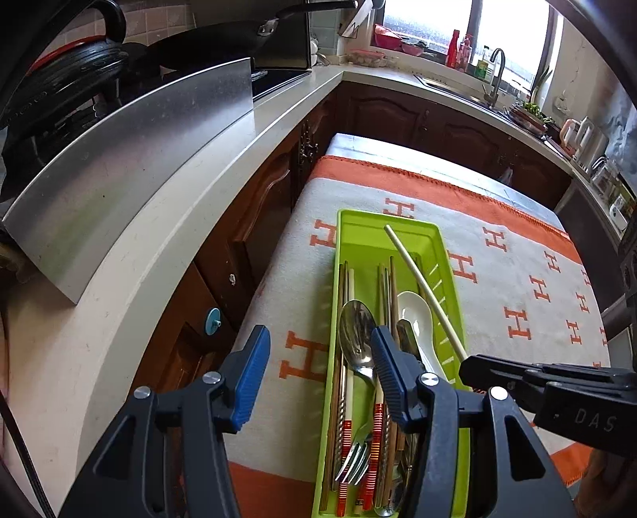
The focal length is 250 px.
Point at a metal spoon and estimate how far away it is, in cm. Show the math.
Location: (355, 331)
Opposite edges: (356, 374), (357, 300)
Size in the image = √((357 - 356)² + (374 - 300)²) = 74 px
Real size ≈ 6.4 cm
Distance from the camera = focal length · real size / size in the image = 250 · 6.4 / 74 = 21.6 cm
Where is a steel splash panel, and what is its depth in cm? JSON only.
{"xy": [131, 159], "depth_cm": 13.9}
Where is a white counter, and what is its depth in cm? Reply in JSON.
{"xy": [159, 255], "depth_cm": 14.3}
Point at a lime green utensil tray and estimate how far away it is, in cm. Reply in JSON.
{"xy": [452, 287], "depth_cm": 20.7}
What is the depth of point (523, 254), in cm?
30.8
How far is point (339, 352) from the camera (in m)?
0.200
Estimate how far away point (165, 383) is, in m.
0.205
